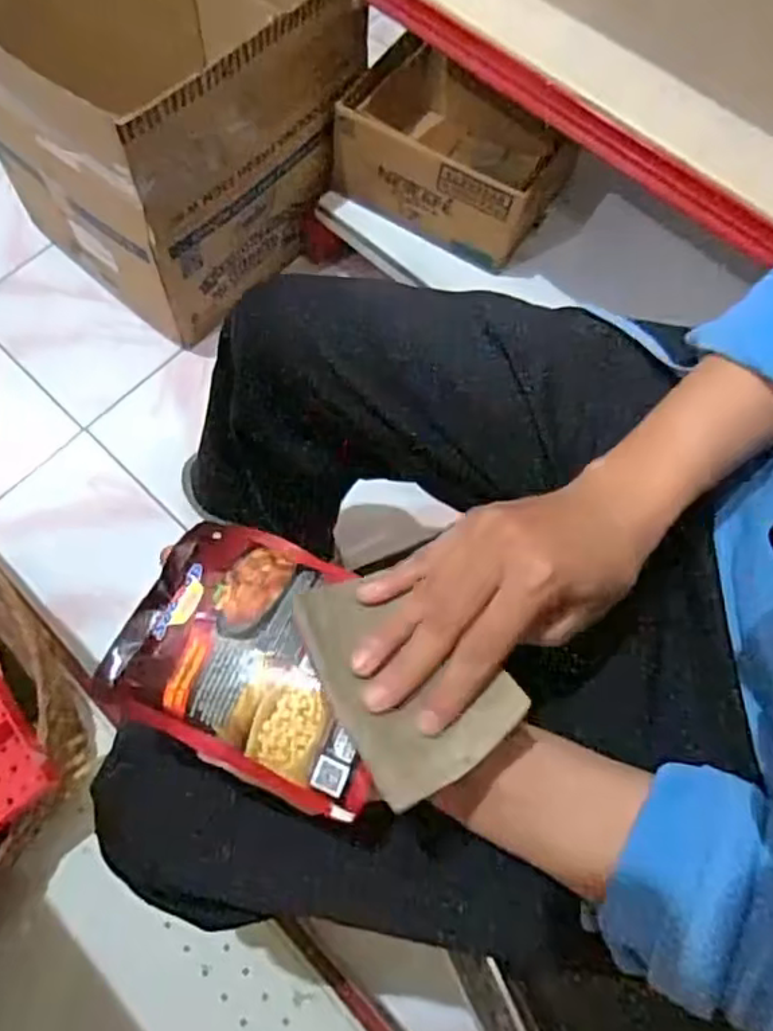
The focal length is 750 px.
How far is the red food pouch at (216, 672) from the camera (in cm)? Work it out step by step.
Edges: (101, 661), (373, 796)
Actual span ≈ 14.8 cm
Span in the image = √((373 - 101)² + (796 - 661)²) = 304 px
Distance = focal length × actual span / span in the image = 750 × 14.8 / 304 = 36.5 cm
